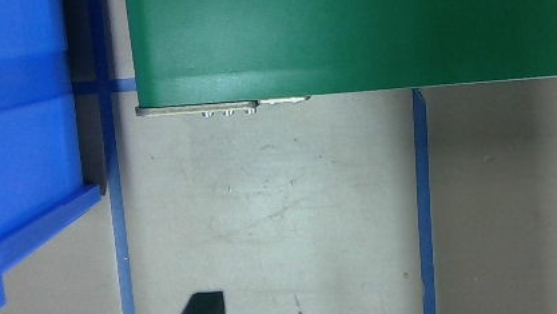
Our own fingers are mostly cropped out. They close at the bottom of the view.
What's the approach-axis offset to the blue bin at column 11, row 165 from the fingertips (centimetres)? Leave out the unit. 21.9
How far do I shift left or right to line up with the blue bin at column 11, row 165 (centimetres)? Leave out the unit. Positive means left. 23.7
